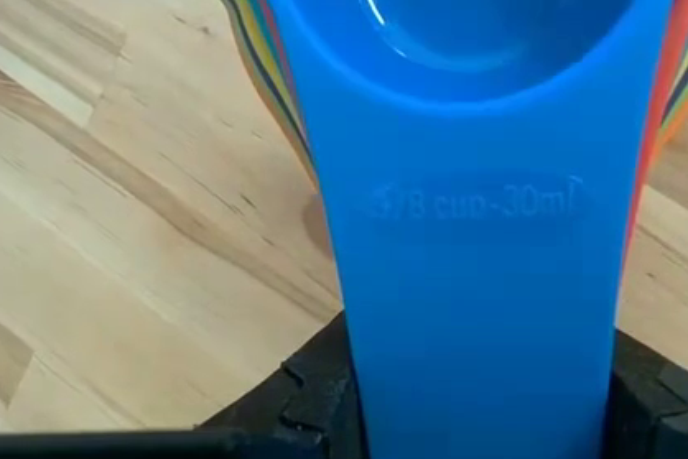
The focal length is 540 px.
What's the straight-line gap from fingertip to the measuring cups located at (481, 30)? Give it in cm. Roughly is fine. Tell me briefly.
approx 6 cm

